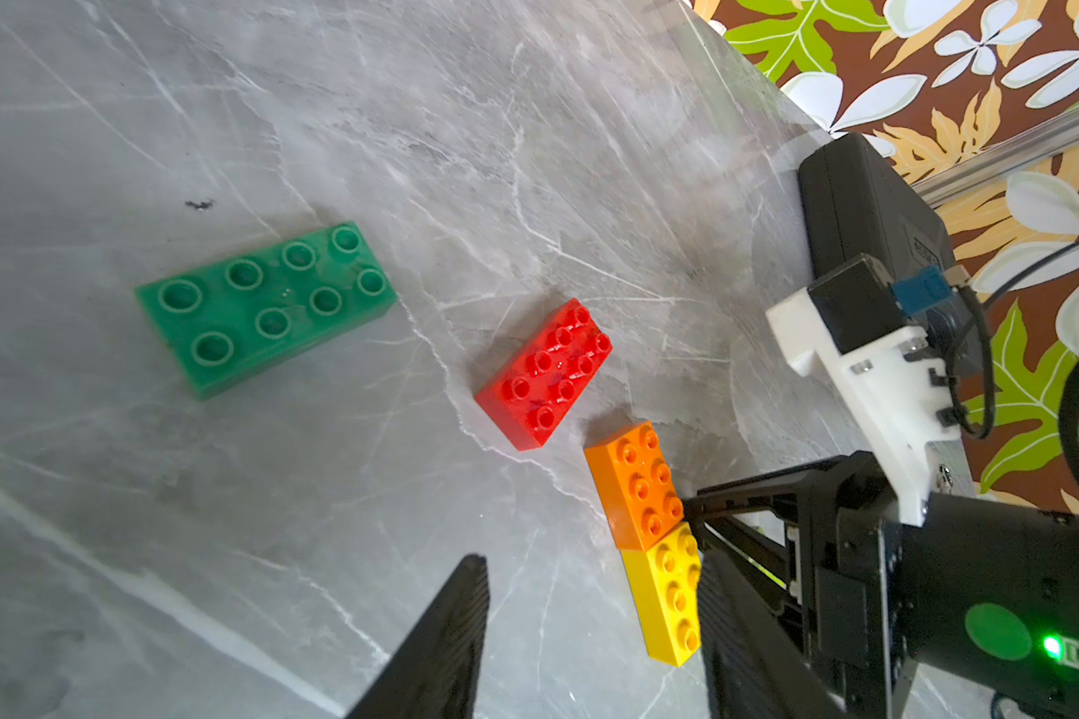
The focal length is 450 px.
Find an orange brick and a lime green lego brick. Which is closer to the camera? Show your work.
Orange brick: at (628, 468), depth ≈ 21.4 cm
Lime green lego brick: at (247, 310), depth ≈ 13.9 cm
Comparison: 13.9 < 21.4
Closer: lime green lego brick
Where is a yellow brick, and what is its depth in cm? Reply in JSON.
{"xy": [665, 569], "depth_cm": 20.6}
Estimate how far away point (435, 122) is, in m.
0.22
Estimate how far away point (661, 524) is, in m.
0.21
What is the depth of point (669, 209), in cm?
32.5
